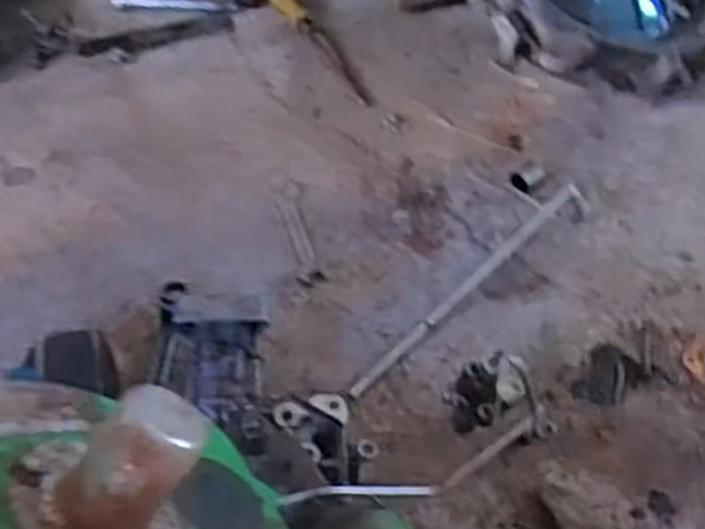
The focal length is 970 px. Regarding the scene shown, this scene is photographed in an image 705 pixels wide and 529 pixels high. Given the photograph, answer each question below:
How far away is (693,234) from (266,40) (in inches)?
20.85

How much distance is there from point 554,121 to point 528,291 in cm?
25.1

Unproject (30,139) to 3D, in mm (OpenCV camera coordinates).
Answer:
(-346, -134, 1037)

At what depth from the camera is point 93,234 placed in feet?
3.148

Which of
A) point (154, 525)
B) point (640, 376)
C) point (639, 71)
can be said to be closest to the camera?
point (154, 525)

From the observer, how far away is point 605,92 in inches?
40.07

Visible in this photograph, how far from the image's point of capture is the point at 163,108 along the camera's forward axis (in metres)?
1.069

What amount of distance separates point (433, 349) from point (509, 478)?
0.136 meters

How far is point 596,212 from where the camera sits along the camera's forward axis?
95.8cm

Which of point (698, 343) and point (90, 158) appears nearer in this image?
point (698, 343)

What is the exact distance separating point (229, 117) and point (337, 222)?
191mm

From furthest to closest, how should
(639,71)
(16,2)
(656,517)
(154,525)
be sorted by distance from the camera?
(16,2)
(639,71)
(656,517)
(154,525)

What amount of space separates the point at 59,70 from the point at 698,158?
2.336 feet

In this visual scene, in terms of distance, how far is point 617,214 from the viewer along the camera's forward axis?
3.157 feet

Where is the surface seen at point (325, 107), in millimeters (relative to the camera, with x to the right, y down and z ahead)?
(-30, -175, 1076)

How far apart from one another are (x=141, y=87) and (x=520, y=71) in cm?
44.0

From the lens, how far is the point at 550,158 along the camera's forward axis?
102.3 centimetres

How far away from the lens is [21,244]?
94.7cm

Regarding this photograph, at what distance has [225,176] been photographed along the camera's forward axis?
3.297ft

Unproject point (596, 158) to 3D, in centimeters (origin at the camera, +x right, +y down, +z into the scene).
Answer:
(25.5, -11.1, 101.8)

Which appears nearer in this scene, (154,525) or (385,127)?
(154,525)

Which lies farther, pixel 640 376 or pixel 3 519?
pixel 640 376

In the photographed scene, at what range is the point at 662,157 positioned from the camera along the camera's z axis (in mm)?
1022
